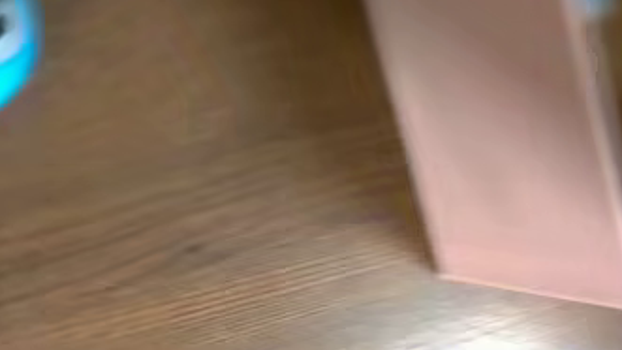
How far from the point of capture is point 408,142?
26.8 centimetres

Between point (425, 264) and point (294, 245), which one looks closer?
point (294, 245)

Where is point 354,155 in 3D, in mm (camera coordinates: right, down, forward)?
(18, -8, 259)

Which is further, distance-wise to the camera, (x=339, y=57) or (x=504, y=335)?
(x=504, y=335)

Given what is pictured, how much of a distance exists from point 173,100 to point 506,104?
121 millimetres

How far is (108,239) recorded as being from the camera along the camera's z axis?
22.1 centimetres

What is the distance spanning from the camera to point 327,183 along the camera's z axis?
0.834 ft

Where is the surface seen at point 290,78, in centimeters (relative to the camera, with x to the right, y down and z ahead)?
(-0.9, -3.9, 25.1)

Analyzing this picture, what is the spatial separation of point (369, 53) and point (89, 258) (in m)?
0.141

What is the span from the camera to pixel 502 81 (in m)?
0.207

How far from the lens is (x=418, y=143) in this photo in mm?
264

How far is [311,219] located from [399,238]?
0.137 ft

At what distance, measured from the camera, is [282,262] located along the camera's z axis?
24.5 centimetres

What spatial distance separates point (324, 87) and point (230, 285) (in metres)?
0.090

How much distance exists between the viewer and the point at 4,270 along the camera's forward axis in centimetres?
20.8

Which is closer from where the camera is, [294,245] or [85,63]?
[85,63]

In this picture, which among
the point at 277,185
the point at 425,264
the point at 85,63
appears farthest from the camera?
the point at 425,264

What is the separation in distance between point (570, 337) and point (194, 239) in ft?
0.623

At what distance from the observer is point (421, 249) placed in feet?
0.884

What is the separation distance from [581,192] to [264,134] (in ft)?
0.387

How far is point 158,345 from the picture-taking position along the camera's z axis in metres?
0.226

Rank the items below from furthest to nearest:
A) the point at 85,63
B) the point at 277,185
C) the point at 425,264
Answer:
the point at 425,264 > the point at 277,185 > the point at 85,63

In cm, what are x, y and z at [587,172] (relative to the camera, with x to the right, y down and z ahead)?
(8.2, -0.1, 18.5)
